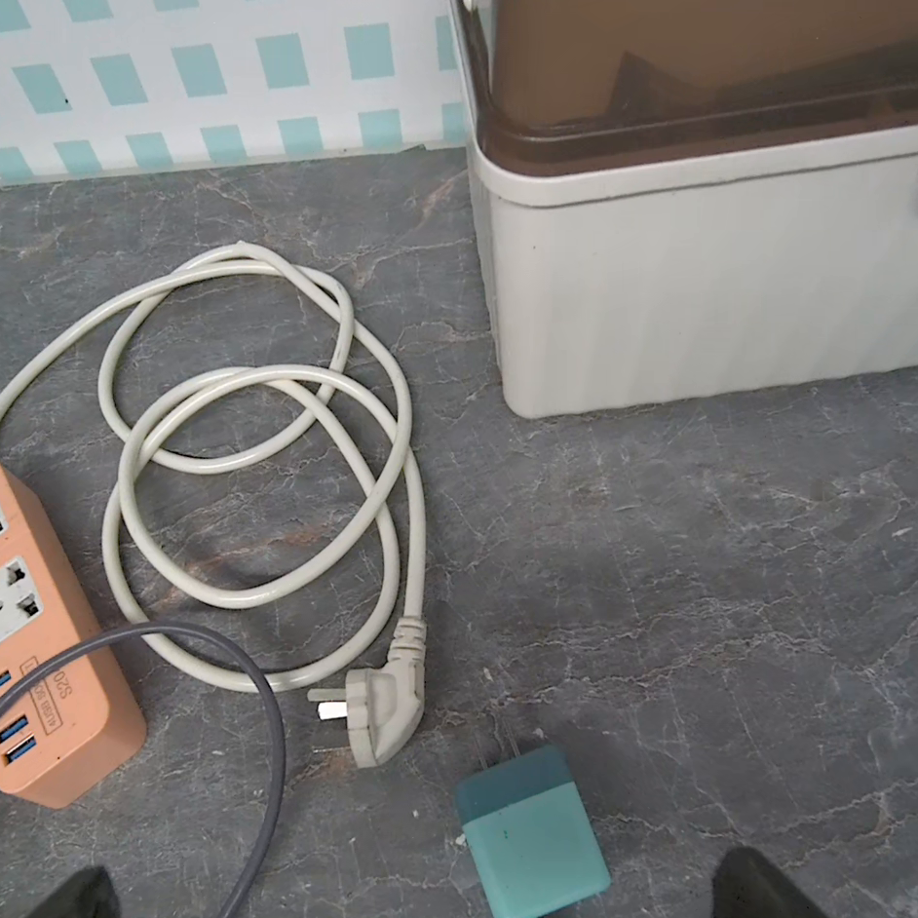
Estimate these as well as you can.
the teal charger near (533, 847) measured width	0.041 m
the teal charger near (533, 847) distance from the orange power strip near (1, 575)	0.251 m
